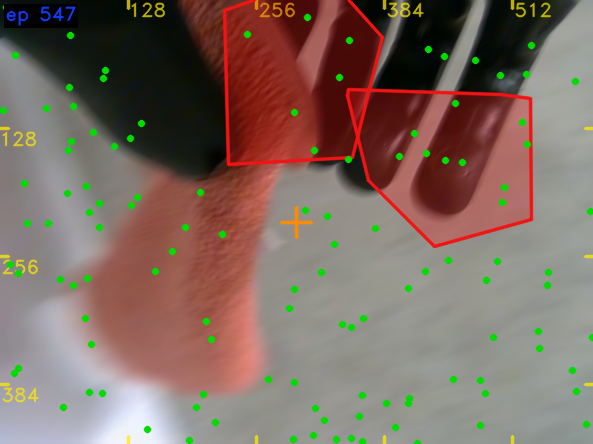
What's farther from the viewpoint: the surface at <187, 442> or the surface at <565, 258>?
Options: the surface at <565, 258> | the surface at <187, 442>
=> the surface at <187, 442>
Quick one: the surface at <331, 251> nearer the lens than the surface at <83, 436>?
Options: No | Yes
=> No
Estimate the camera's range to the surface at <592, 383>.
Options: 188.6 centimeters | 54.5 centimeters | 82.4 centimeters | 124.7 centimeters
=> 54.5 centimeters
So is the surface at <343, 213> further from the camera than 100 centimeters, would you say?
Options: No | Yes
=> No
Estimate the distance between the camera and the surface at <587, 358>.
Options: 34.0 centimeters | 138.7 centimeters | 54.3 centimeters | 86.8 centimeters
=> 54.3 centimeters
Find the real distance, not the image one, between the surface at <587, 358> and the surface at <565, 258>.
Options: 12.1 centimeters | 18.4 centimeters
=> 12.1 centimeters
